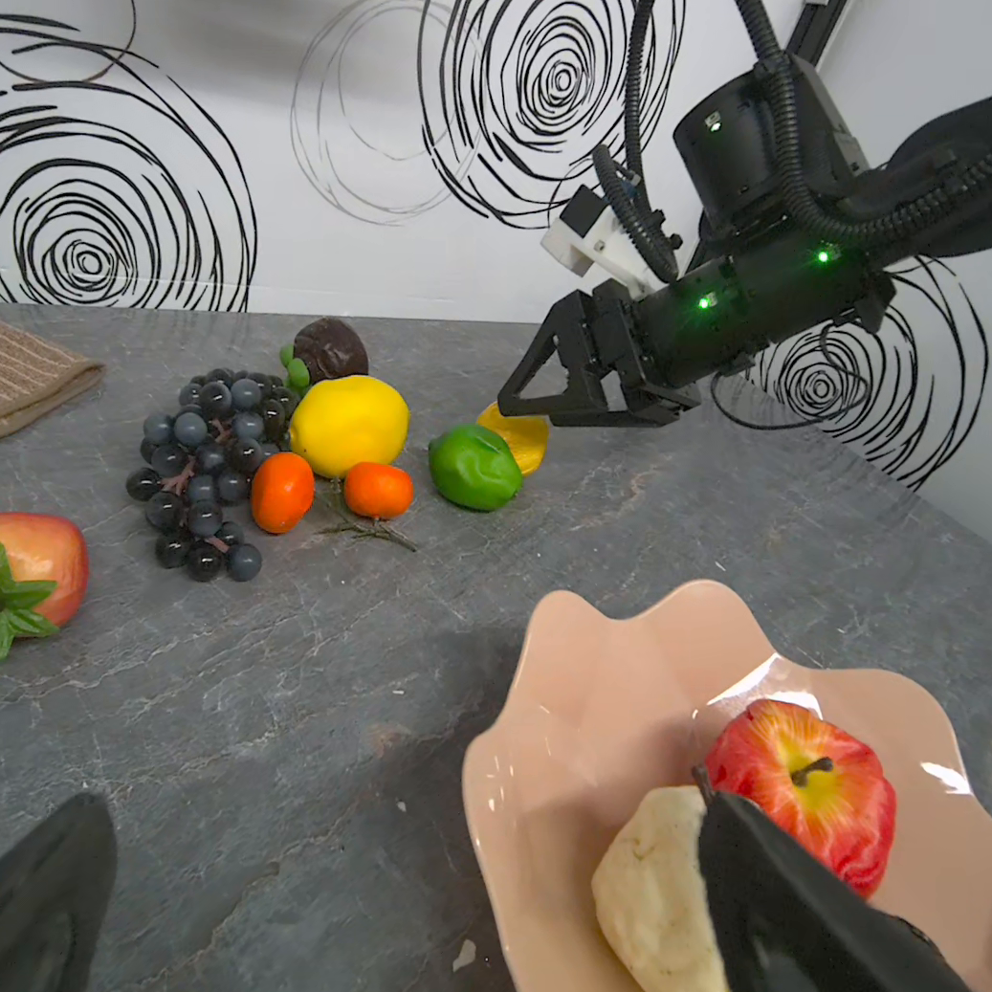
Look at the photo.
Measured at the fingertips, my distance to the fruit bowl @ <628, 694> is twenty-four centimetres.
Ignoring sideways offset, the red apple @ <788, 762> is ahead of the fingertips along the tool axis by ten centimetres.
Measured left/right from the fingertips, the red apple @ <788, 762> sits fifteen centimetres right.
